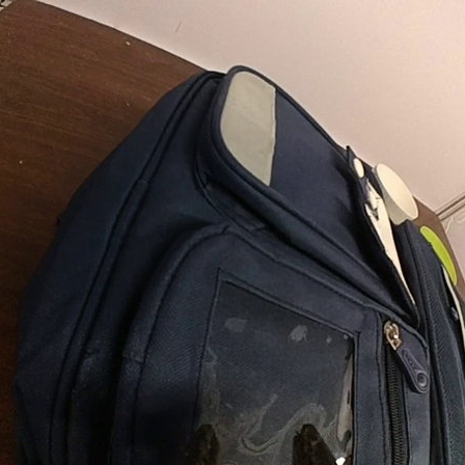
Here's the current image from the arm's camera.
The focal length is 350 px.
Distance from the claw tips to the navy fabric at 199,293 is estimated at 5 cm.
